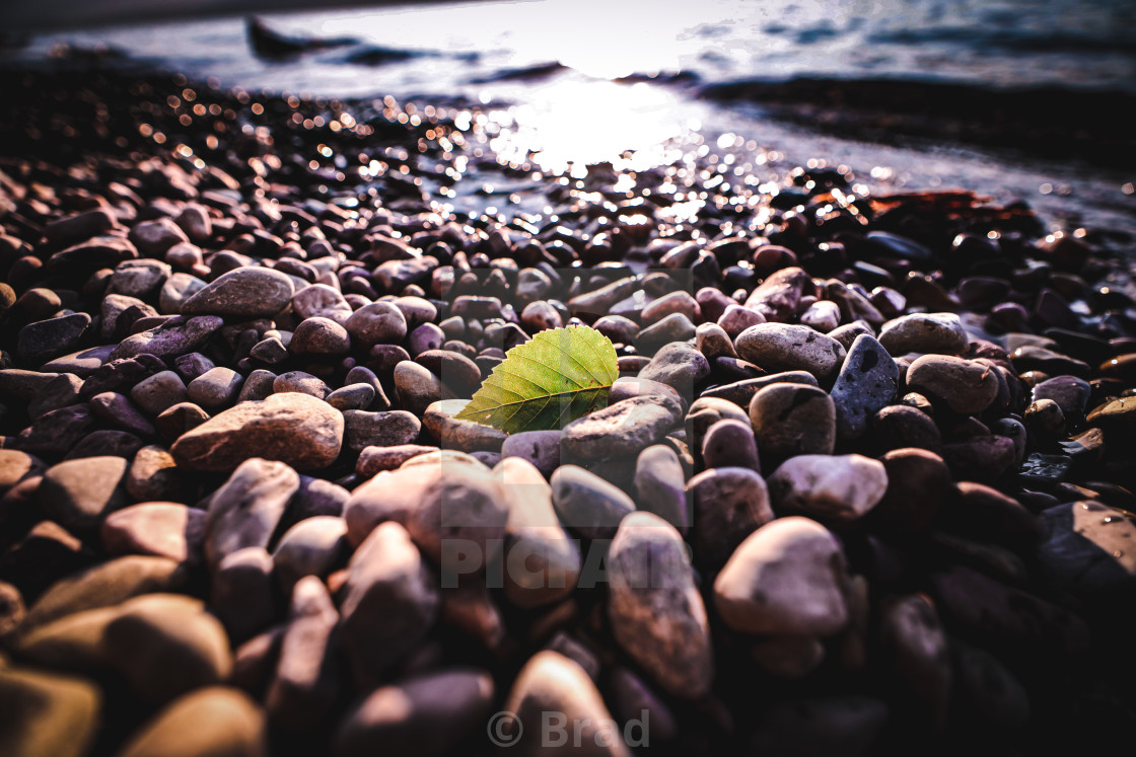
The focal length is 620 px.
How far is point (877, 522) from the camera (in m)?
0.18
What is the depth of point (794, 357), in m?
0.22
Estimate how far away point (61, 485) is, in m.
0.17
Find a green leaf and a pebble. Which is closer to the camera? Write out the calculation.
Green leaf: pixel (547, 381), depth: about 21.8 cm
Pebble: pixel (658, 606), depth: about 14.9 cm
Depths: 14.9 < 21.8
Closer: pebble
